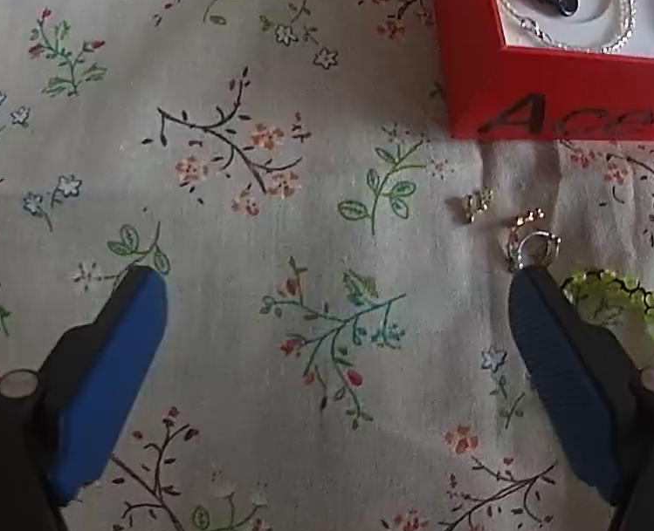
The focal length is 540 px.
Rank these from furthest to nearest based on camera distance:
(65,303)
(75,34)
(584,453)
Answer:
(75,34) > (65,303) > (584,453)

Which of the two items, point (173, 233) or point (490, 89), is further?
point (173, 233)

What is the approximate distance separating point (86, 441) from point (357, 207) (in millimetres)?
124

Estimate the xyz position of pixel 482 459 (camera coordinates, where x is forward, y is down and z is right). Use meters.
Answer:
(0.165, 0.066, 0.049)

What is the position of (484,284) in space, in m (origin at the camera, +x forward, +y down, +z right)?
(0.181, 0.008, 0.054)

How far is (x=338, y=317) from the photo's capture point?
0.565 ft

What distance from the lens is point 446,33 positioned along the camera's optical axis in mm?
186

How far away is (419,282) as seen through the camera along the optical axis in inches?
7.06

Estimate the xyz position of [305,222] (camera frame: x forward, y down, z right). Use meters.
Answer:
(0.178, -0.014, -0.007)

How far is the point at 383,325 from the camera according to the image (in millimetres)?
174

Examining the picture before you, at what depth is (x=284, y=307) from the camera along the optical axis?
0.173m

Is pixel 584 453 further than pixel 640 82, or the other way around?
pixel 640 82

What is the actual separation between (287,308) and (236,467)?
0.180ft

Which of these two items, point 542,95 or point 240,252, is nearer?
point 542,95

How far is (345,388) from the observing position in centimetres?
16.8

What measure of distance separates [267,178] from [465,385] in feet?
0.314

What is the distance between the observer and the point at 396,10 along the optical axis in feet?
0.658

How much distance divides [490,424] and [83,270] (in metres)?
0.143

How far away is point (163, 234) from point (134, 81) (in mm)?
60

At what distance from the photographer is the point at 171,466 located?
159 millimetres

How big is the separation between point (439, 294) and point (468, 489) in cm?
6.8

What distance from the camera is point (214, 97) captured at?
0.599ft

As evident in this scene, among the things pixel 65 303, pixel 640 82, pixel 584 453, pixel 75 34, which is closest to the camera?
pixel 584 453
